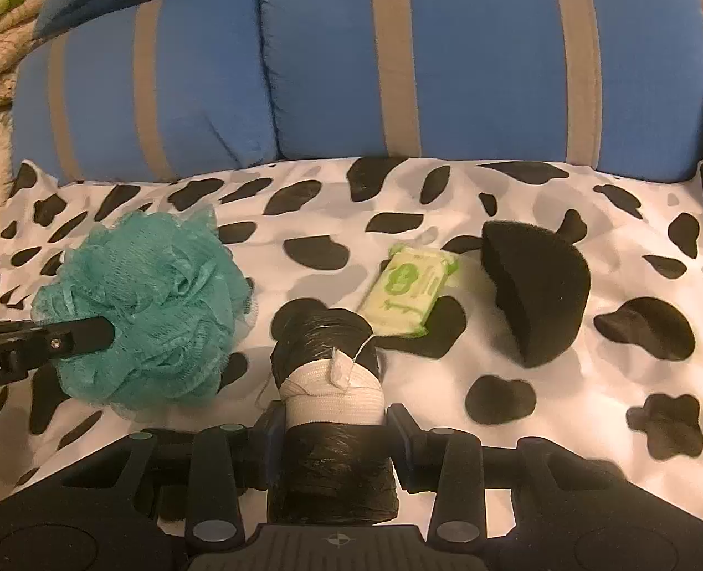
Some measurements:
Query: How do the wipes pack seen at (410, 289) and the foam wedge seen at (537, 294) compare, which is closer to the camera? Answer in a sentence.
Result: In this photo, of the wipes pack seen at (410, 289) and the foam wedge seen at (537, 294), the one closer to the camera is the foam wedge.
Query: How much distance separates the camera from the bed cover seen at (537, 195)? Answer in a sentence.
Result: The distance from the camera to the bed cover seen at (537, 195) comes out to 384 mm.
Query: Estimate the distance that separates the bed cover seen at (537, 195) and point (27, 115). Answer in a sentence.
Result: As the crow flies, the bed cover seen at (537, 195) to point (27, 115) is 872 mm.
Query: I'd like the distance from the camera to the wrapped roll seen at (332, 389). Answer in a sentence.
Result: The distance from the camera to the wrapped roll seen at (332, 389) is 132 mm.
